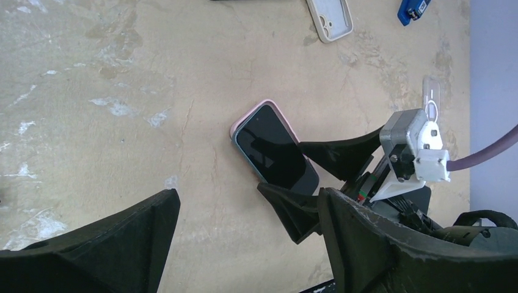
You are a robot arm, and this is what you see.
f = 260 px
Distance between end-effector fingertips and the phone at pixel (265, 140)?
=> 19.0 cm
